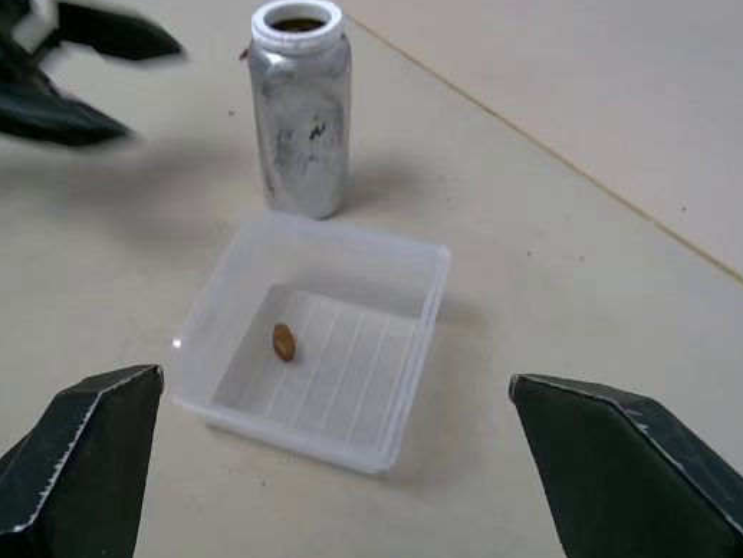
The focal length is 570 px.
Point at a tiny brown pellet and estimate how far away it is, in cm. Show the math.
Location: (285, 342)
Edges: (285, 324), (285, 361)
Span in pixels = 361 − 324 = 37 px
True span ≈ 1.9 cm
Depth = focal length × true span ÷ span in pixels = 570 × 1.9 ÷ 37 = 29.3 cm
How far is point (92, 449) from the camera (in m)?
0.071
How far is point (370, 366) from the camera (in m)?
0.274
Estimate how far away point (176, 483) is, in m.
0.245
